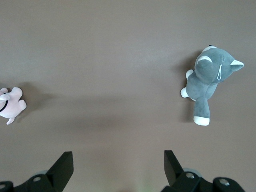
(1) If I want the fingers aimed exactly at the dog at [208, 75], how do I shift them without going forward?
Solution: Right 0.262 m, then up 0.087 m.
(2) Going 0.55 m along the direction the fingers point: short of the dog at [208, 75] still? Write 1 for yes and 0 for no.
Solution: 0
